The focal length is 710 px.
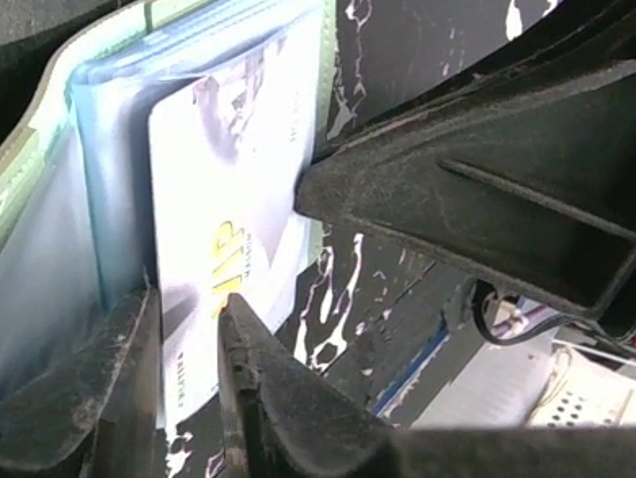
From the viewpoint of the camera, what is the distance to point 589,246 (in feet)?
0.616

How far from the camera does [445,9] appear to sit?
248 mm

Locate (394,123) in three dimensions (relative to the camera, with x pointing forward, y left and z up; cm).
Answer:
(17.7, -1.8, 2.8)

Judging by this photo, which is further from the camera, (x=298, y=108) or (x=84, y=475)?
(x=298, y=108)

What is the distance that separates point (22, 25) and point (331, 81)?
10.2 centimetres

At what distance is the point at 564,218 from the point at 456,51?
10.7 centimetres

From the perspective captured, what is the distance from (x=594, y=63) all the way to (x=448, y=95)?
0.032 m

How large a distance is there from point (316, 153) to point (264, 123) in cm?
2.7

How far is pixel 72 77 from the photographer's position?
11.4cm

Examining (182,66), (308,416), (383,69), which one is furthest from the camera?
(383,69)

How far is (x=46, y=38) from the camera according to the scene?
113 millimetres

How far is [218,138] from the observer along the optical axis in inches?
5.61

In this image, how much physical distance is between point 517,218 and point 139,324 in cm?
10.8

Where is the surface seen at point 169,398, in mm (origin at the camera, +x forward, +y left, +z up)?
(162, 35, -37)

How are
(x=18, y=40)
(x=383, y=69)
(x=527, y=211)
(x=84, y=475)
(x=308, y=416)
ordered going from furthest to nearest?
(x=383, y=69), (x=527, y=211), (x=18, y=40), (x=308, y=416), (x=84, y=475)

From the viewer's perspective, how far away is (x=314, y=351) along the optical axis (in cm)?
26.8

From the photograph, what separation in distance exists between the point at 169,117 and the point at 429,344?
11.71 inches

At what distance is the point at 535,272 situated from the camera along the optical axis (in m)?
0.190

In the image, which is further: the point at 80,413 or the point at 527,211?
the point at 527,211

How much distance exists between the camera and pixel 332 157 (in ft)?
0.573

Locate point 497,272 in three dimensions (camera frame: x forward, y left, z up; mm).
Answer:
(188, -44, -8)

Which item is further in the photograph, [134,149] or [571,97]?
[571,97]

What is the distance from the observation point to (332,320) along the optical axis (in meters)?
0.271
